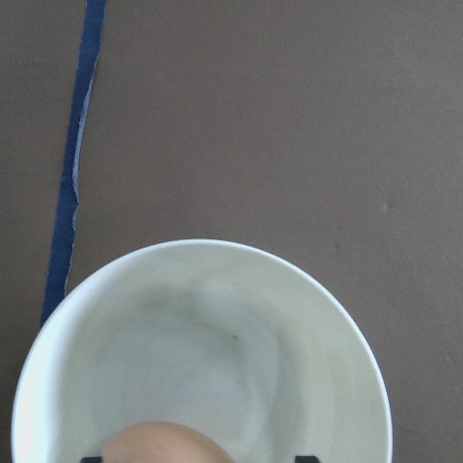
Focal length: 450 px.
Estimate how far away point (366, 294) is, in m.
0.192
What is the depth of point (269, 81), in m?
0.205
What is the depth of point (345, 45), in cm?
20.7
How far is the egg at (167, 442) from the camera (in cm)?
18.0
